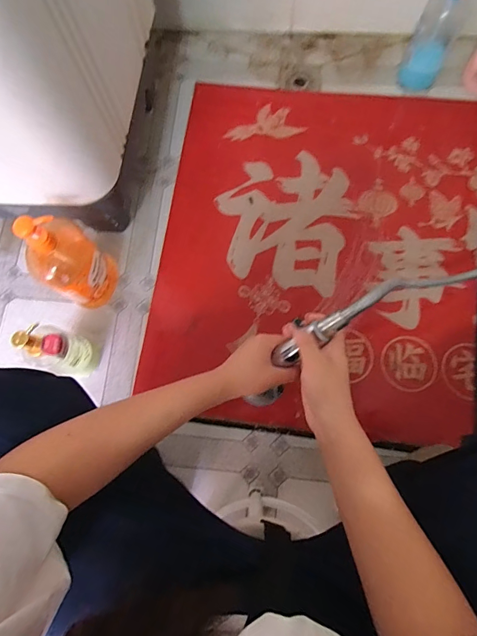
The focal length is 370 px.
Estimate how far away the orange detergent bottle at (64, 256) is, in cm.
66.9
